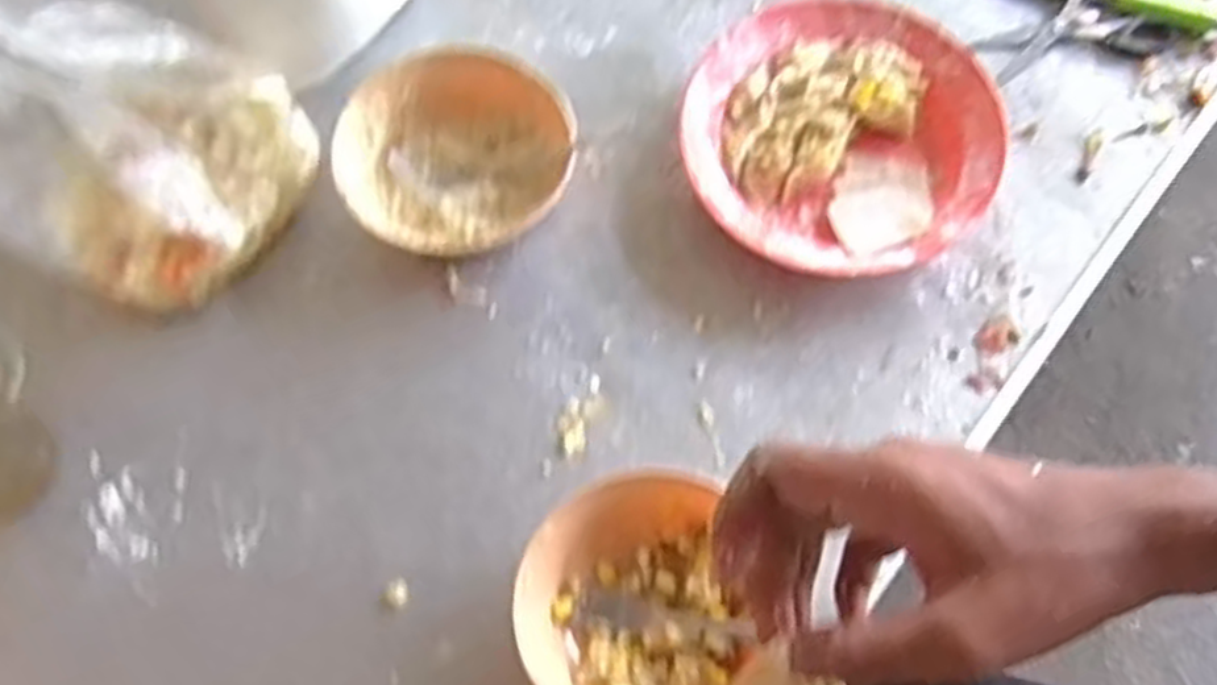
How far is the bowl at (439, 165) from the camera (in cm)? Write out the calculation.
Endpoints: (329, 153), (577, 151)
True size ≈ 16.0 cm
Size in the image = √((577 − 329)² + (153 − 151)²) = 248 px
Focal length ≈ 1050 px
Depth = focal length × true size / size in the image = 1050 × 16.0 / 248 = 67.7 cm
